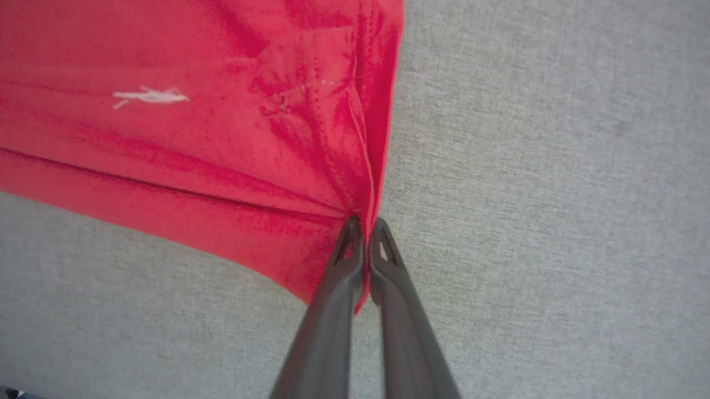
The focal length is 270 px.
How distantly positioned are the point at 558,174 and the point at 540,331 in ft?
0.251

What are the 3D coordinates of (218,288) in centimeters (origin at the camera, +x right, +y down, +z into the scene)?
(-6.6, 4.4, 13.0)

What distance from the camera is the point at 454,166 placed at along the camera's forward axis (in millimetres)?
122

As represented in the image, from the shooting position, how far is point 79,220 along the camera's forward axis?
0.411 ft

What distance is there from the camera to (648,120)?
0.124 m

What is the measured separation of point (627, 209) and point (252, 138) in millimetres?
178

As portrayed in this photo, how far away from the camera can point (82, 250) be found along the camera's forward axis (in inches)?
5.01

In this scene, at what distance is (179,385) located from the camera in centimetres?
14.3

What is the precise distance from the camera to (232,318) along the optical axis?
0.133 metres

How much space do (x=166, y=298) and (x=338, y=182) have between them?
0.103 meters

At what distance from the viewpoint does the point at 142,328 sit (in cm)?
13.5

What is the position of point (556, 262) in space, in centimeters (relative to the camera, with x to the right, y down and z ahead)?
(9.5, 3.1, 12.7)

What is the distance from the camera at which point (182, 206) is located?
125 millimetres

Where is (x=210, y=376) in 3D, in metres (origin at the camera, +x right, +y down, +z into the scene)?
(-0.077, 0.094, 0.141)

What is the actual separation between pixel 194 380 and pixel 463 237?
158 mm

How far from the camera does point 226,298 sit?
131 millimetres

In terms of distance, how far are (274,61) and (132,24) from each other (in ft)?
0.222

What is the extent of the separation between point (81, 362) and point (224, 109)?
0.534 feet
